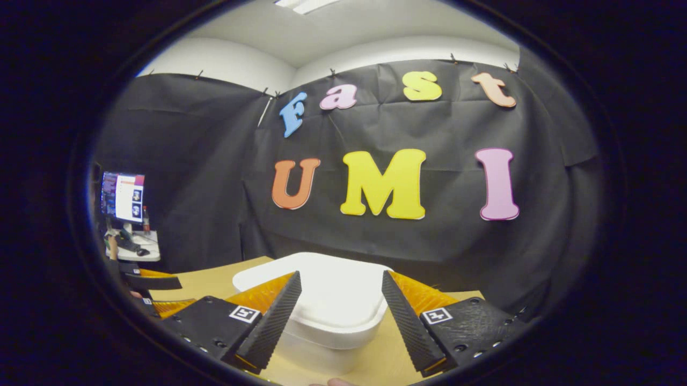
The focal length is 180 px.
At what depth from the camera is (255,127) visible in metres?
1.058

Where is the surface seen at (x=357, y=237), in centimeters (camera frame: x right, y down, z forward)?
(4.8, 18.0, 67.7)

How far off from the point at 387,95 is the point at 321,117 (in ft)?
1.259

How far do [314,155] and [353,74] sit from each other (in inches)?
25.90

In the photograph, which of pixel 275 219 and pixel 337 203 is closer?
pixel 337 203

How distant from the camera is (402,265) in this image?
57.4cm

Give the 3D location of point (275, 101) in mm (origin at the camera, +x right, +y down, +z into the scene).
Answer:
(-577, -910, 1090)

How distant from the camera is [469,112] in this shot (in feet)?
1.561

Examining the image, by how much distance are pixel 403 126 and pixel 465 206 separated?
0.436 meters

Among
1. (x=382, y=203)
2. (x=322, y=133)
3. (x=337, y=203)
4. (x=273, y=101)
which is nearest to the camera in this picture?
(x=382, y=203)

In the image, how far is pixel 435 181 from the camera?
1.806ft

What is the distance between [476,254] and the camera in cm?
44.7

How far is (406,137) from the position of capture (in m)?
0.619

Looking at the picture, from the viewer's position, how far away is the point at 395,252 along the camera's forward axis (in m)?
0.593

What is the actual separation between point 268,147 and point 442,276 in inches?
49.15

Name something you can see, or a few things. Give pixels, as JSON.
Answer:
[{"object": "monitor", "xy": [122, 196]}]

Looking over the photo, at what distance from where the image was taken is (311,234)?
0.771 metres

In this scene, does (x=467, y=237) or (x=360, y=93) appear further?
(x=360, y=93)
